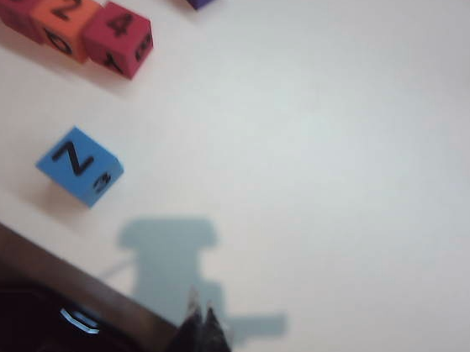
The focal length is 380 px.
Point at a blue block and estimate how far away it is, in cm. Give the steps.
Pixel: (77, 163)
Endpoints: (54, 145), (108, 187)
Apparent span = √((108 − 54)² + (187 − 145)²) = 68 px
Real span ≈ 6.3 cm
Depth = focal length × real span / apparent span = 380 × 6.3 / 68 = 35.2 cm
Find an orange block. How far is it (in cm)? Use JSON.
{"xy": [62, 14], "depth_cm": 39.4}
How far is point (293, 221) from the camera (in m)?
0.41
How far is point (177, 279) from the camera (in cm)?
37.9
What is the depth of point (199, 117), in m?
0.44
